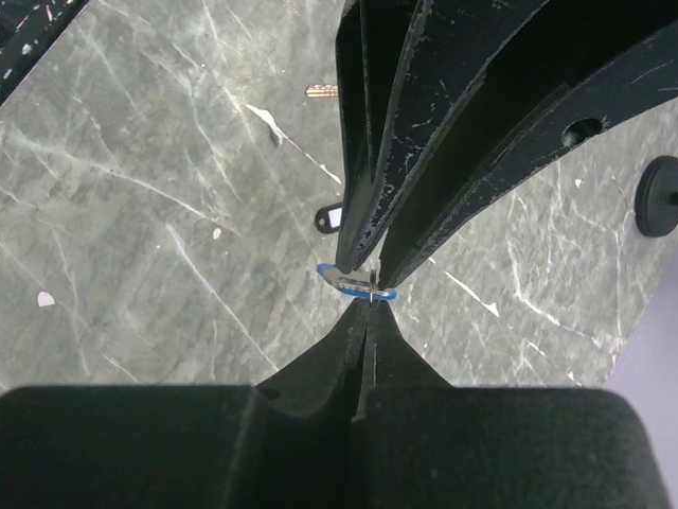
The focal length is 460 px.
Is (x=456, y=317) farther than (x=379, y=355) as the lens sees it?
Yes

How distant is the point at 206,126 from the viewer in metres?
0.312

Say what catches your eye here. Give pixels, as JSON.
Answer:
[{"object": "blue plastic tag", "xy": [345, 278]}, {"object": "black plastic tag", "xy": [331, 218]}]

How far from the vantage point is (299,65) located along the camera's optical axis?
33.0 cm

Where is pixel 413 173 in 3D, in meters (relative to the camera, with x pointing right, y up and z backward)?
(0.019, 0.021, -0.116)

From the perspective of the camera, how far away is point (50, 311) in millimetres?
296

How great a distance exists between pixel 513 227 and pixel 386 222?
374 mm

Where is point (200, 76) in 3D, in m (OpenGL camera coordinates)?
(-0.088, 0.114, -0.304)

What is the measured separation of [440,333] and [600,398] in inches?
16.93

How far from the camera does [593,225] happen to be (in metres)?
0.528

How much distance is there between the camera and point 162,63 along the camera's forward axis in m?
0.293

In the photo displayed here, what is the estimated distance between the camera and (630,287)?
23.43 inches

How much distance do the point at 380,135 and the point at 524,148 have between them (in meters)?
0.040

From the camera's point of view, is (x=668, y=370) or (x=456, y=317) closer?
(x=456, y=317)

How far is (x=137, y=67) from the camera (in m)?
0.288

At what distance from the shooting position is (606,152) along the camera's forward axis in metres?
0.511

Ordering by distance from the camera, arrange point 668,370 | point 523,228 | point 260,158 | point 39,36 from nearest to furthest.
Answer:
point 39,36 < point 260,158 < point 523,228 < point 668,370

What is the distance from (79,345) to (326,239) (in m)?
0.180
